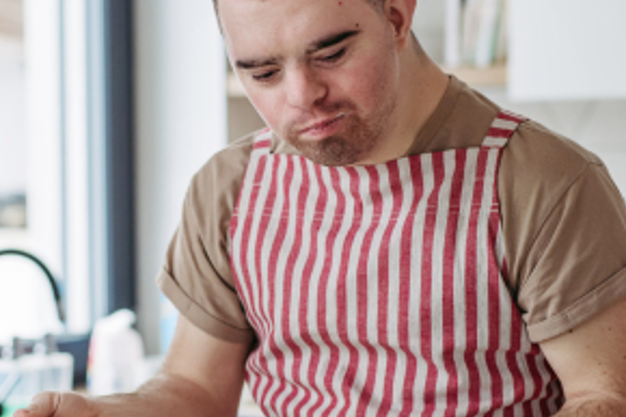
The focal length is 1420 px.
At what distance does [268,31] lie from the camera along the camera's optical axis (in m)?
1.36

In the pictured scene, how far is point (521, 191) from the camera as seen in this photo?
1481 mm

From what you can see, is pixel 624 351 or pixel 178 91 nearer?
pixel 624 351

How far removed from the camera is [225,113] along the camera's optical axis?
3.13 meters

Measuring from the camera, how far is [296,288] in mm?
1581

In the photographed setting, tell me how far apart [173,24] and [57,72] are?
295mm

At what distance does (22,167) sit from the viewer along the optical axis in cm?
324

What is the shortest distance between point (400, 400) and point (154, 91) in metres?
1.89

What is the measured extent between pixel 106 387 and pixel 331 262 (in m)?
1.30

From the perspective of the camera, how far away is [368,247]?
155cm

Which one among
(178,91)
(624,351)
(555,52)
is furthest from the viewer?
(178,91)

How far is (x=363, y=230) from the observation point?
1566 mm

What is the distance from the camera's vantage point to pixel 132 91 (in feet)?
10.9

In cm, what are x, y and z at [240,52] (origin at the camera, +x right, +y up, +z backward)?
(-7, 15, -139)

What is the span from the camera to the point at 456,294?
150 cm

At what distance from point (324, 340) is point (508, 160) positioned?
0.92ft

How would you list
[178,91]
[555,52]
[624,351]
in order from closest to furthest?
[624,351], [555,52], [178,91]

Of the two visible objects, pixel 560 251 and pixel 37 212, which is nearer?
pixel 560 251

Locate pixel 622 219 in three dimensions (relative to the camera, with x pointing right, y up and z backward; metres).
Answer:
(0.32, -0.01, -1.48)

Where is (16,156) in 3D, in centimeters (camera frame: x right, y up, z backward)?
(-68, 12, -323)

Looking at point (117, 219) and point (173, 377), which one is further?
point (117, 219)

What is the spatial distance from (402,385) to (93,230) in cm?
186

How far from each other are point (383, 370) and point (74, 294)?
1828 mm
